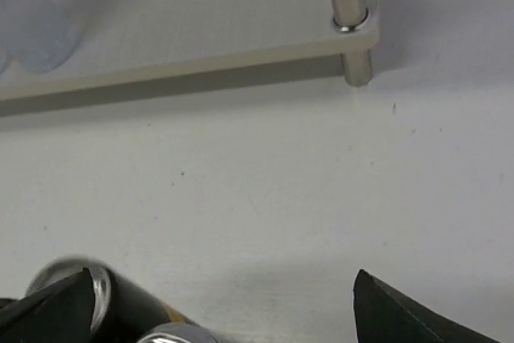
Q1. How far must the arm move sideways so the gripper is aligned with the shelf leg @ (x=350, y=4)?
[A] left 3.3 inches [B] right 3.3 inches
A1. B

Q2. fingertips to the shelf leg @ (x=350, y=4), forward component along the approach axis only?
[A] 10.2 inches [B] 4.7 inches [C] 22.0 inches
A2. A

